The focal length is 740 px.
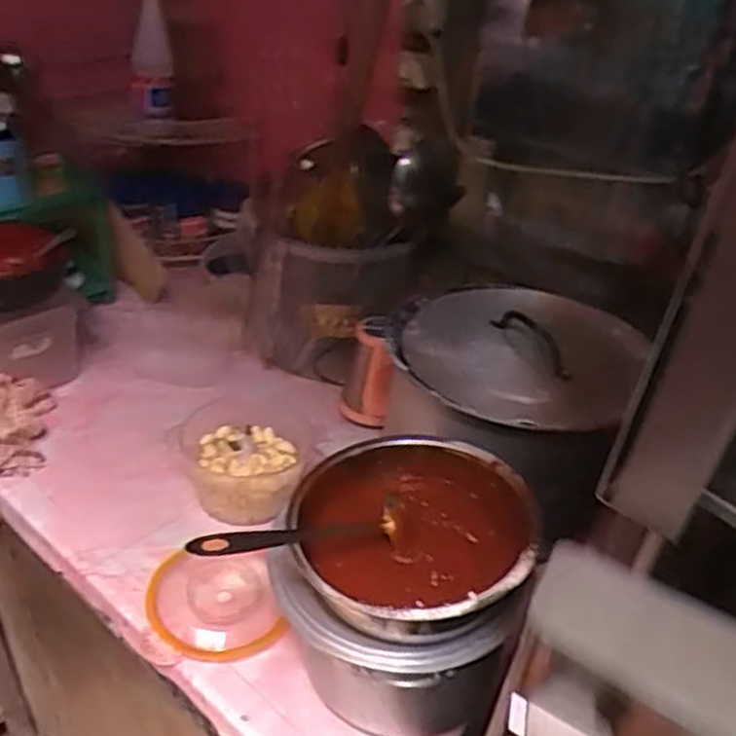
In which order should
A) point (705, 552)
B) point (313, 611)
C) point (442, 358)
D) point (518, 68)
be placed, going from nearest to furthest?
point (705, 552)
point (313, 611)
point (442, 358)
point (518, 68)

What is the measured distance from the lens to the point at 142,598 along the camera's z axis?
902 mm

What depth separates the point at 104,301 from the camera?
4.775ft

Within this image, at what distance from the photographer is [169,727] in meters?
0.881

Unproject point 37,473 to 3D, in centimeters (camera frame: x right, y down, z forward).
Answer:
(-47.8, 15.3, 107.1)

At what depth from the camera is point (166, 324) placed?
1.361m

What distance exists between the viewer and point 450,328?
1.011 metres

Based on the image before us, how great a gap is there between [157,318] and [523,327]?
28.50 inches

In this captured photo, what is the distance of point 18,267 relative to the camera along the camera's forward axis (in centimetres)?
118.0

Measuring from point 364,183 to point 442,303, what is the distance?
217mm

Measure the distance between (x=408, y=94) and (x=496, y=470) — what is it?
2.091ft

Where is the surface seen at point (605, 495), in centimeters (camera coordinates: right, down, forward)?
(11.7, 6.3, 36.7)

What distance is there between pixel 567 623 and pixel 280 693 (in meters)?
0.581

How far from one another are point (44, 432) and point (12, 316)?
18.2 centimetres

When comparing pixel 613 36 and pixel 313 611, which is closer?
pixel 313 611

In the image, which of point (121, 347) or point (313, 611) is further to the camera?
point (121, 347)

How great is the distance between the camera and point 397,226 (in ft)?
3.679

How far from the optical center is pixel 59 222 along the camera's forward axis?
126.3 cm

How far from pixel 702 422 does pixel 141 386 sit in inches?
43.55

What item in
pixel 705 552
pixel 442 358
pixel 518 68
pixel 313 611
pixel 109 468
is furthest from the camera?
pixel 518 68

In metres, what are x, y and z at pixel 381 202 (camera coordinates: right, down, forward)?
(0.020, -0.251, 1.117)

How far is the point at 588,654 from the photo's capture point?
30.4 cm

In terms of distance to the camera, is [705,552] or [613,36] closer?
[705,552]
